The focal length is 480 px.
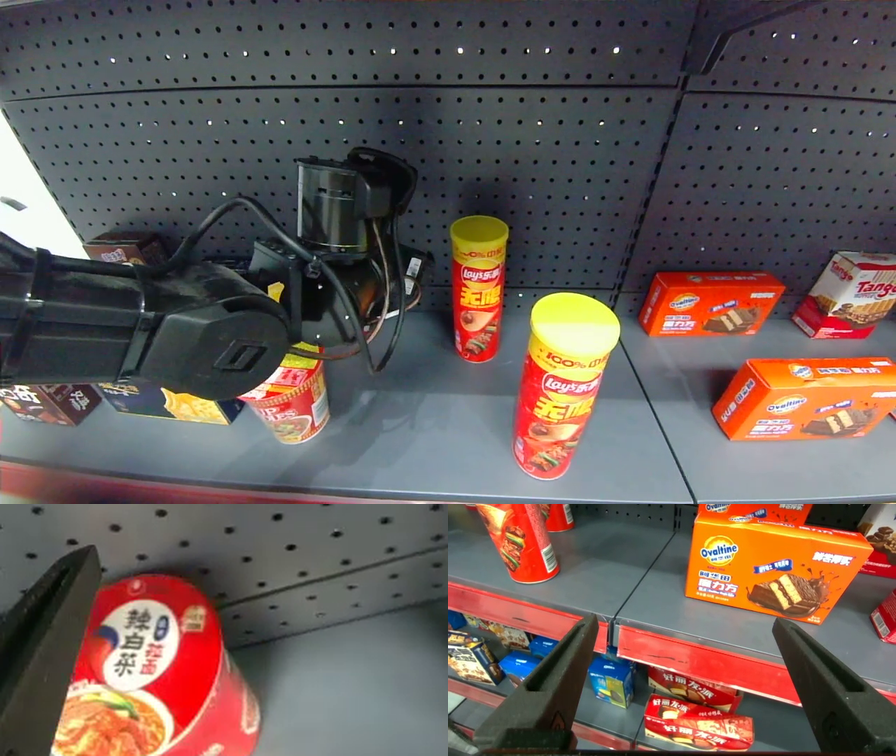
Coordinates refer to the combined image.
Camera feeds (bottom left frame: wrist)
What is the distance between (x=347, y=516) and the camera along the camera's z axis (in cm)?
22.8

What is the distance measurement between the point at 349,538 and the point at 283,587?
5.4cm

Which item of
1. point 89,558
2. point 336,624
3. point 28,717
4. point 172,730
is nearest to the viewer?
point 28,717

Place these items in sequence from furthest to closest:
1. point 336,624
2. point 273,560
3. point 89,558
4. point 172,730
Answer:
point 336,624 > point 273,560 > point 172,730 > point 89,558

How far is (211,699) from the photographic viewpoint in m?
0.213

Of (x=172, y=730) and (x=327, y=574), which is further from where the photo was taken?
(x=327, y=574)

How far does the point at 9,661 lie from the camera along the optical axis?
0.302 feet

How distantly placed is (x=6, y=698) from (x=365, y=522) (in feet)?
0.645

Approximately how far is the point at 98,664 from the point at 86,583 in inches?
5.07

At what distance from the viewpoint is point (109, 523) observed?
228 mm

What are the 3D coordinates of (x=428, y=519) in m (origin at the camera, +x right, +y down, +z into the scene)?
(0.104, -0.056, 0.232)

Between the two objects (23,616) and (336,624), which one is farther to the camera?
(336,624)

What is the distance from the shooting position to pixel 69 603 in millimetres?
107

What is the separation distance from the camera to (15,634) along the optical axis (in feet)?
0.313

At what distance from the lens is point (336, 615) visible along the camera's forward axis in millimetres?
306

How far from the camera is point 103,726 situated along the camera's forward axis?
0.222 m

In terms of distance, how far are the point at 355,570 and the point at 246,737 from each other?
0.115 meters

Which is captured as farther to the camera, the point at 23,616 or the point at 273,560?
the point at 273,560

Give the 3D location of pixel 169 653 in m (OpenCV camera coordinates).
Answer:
(-0.025, 0.011, 0.228)

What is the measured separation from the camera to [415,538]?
0.800 feet

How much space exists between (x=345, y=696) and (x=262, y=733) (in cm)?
5.6

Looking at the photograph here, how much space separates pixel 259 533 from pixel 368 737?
0.441 ft

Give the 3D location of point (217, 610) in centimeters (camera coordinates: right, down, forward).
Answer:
(-0.3, -1.2, 29.5)
